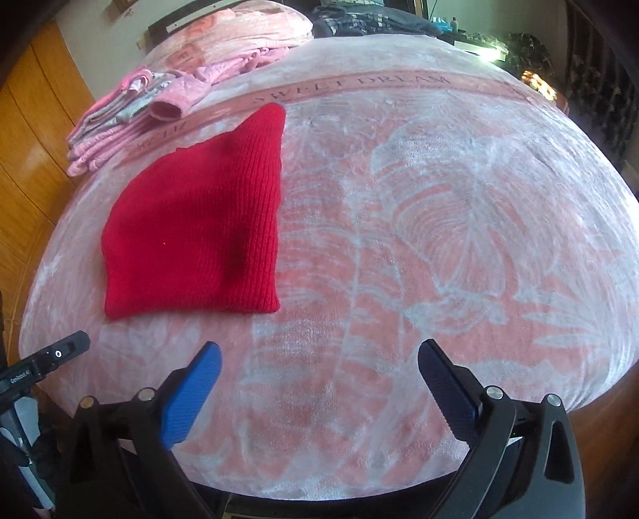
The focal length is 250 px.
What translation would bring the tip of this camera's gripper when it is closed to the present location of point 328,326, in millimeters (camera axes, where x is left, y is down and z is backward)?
(-5, 0, -34)

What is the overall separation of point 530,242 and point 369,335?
0.551ft

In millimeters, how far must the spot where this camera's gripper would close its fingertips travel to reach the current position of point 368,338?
40

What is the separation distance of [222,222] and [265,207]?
0.127 ft

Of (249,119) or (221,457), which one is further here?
(249,119)

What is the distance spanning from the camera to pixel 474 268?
0.525 ft

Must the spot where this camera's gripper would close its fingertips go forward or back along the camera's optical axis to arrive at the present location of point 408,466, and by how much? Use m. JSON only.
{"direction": "back", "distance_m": 0.023}

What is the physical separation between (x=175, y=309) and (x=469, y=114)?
1.572 feet

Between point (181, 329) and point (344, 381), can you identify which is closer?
point (344, 381)

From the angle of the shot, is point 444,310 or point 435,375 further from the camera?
point 444,310

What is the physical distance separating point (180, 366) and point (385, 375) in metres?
0.159

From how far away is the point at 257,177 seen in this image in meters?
0.193

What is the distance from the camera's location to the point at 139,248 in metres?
0.198

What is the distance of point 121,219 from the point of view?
20.2 centimetres

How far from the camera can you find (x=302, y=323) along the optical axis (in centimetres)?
16.9

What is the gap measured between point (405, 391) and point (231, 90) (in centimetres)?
71.7

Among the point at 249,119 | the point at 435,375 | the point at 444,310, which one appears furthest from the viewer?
the point at 249,119

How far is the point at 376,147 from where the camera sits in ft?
0.864

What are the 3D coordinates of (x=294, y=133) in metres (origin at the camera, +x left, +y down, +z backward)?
(0.036, -0.194, -0.302)

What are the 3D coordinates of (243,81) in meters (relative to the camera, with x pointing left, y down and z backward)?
(0.217, -0.544, -0.516)

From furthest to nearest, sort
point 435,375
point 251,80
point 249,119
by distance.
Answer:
point 251,80 → point 249,119 → point 435,375

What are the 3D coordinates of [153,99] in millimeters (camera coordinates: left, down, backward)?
(412, -429, -385)

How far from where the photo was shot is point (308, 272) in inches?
7.45

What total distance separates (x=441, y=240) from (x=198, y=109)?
1.976ft

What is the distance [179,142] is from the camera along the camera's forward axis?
36.9 centimetres

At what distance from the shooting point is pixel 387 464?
11.0 cm

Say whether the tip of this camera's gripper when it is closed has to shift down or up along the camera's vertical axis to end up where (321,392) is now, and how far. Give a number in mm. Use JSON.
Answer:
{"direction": "down", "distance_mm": 39}
